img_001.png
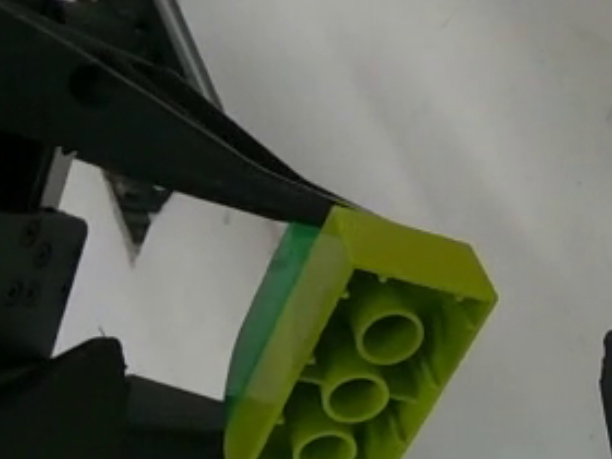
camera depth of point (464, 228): 35.8 cm
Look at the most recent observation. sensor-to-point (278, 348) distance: 17.7 cm
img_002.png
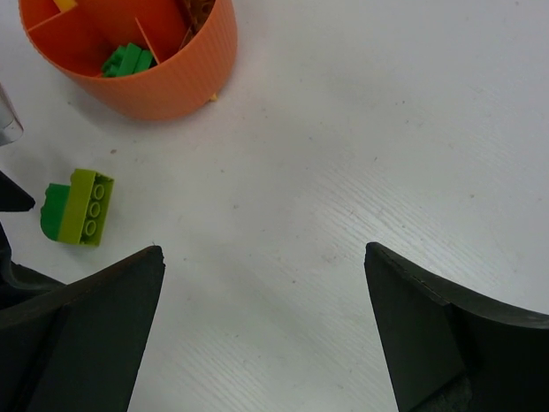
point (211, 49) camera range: 25.4 cm
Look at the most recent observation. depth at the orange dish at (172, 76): 24.4 cm
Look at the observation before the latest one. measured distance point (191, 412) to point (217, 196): 5.5 cm
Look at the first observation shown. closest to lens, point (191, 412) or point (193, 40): point (191, 412)
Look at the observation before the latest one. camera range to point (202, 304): 50.2 cm
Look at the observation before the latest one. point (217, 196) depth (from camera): 18.4 cm
